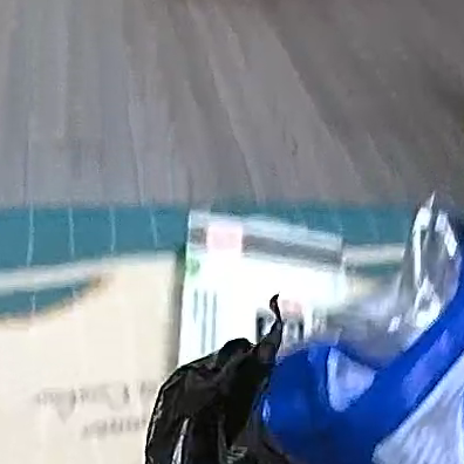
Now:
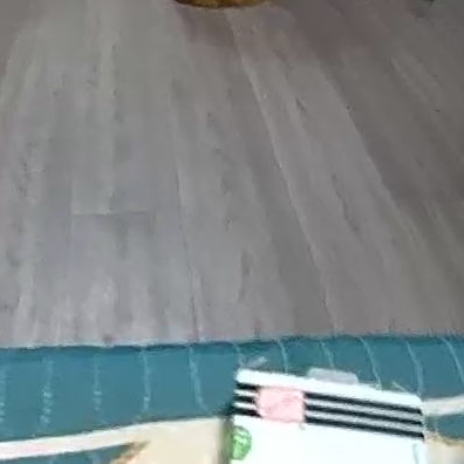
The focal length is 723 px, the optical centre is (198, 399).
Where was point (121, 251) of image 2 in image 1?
[75, 173]
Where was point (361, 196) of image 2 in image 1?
[298, 128]
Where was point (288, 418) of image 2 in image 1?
[231, 250]
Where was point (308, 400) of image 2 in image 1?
[247, 239]
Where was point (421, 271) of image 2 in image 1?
[352, 193]
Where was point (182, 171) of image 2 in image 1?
[131, 105]
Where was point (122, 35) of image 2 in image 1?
out of view
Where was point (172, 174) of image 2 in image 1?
[122, 107]
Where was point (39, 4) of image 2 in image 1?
out of view
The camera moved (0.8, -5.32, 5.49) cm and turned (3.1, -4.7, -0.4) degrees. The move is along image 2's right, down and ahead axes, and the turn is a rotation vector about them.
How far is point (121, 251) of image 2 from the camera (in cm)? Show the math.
Match in image 1: (75, 173)
Lens distortion: too large to triangulate
Estimated depth: about 69.4 cm
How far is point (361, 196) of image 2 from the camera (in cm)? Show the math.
Match in image 1: (298, 128)
Lens distortion: too large to triangulate
Estimated depth: about 76.8 cm
